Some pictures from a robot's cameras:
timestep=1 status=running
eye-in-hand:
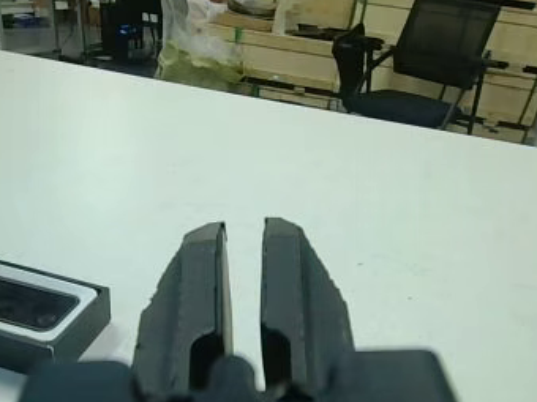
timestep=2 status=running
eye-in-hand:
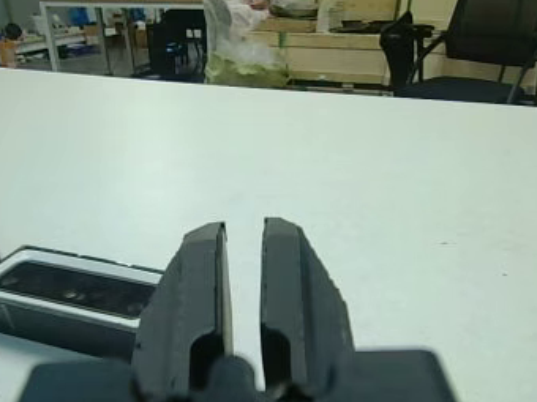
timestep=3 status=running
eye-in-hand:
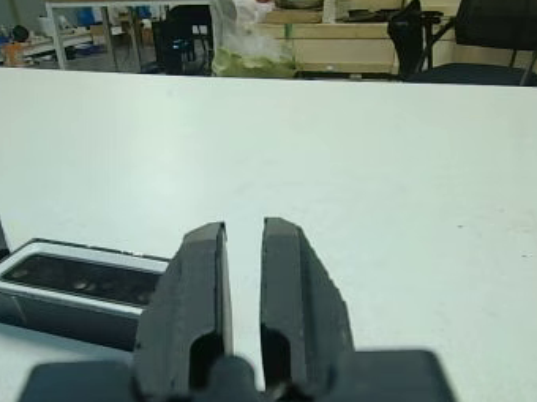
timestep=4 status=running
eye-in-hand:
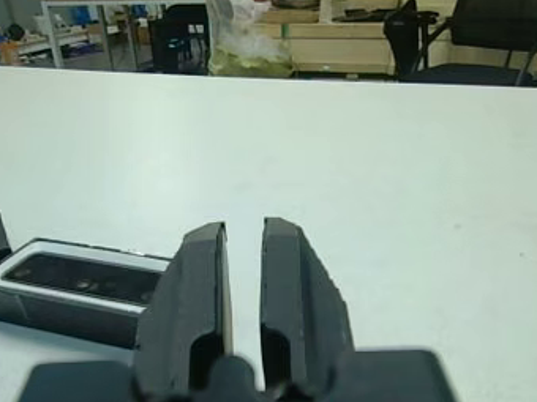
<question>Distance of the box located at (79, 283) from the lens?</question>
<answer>about 0.22 m</answer>
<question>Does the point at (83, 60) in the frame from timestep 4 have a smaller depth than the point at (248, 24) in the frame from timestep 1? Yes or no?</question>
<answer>no</answer>
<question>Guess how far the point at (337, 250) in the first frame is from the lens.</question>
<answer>about 0.33 m</answer>
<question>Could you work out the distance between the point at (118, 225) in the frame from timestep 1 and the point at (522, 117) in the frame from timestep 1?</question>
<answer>about 2.81 m</answer>
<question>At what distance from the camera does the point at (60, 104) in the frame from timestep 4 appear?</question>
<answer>about 0.63 m</answer>
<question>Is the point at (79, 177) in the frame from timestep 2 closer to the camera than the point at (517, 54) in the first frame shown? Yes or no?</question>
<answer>yes</answer>
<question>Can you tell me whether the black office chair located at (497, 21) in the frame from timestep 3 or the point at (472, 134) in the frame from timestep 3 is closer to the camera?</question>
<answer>the point at (472, 134) in the frame from timestep 3</answer>
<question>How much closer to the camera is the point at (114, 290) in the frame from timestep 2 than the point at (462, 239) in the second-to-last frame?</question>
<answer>0.07 m</answer>
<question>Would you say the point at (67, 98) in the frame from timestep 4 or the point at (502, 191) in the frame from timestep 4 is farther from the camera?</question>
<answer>the point at (67, 98) in the frame from timestep 4</answer>
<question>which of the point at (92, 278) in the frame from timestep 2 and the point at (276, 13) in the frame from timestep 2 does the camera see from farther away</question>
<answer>the point at (276, 13) in the frame from timestep 2</answer>
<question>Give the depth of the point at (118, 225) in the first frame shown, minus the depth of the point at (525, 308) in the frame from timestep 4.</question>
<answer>0.10 m</answer>
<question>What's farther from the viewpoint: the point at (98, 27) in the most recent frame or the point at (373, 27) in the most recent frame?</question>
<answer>the point at (98, 27) in the most recent frame</answer>
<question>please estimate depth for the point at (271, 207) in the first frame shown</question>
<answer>about 0.38 m</answer>
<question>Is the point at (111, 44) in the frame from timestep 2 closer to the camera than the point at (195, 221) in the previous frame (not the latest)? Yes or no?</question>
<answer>no</answer>
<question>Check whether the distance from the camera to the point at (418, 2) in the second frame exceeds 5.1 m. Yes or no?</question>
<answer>no</answer>
